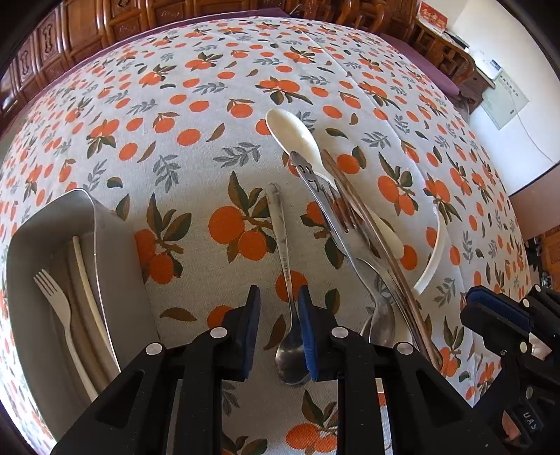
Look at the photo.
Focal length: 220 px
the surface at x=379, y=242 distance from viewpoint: 14.8 cm
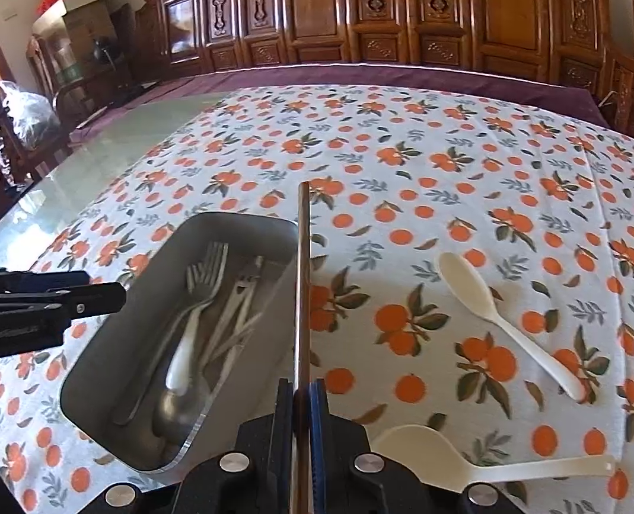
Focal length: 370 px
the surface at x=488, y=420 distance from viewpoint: 20.0 cm
